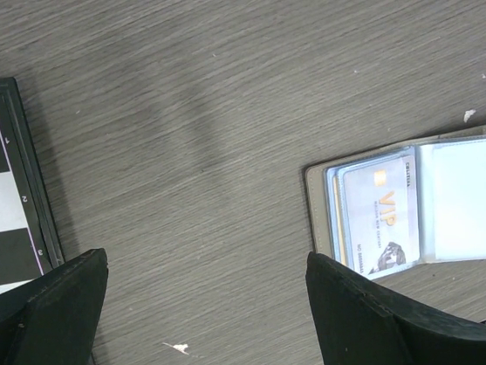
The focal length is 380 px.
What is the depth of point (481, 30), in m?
0.257
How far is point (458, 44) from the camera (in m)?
0.258
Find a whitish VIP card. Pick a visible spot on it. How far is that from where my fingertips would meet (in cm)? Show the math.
Where the fingertips would meet: at (203, 257), depth ≈ 14.9 cm
Whitish VIP card: at (379, 188), depth ≈ 26.9 cm
Ahead = object depth - fingertip depth = 26.9 - 14.9 = 12.0 cm
Right of the fingertips ≈ 12.4 cm
Down from the fingertips ≈ -3.4 cm
Distance = sqrt(ahead^2 + right^2 + down^2) = sqrt(12.0^2 + 12.4^2 + (-3.4)^2) = 17.6 cm
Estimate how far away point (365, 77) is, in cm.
25.6
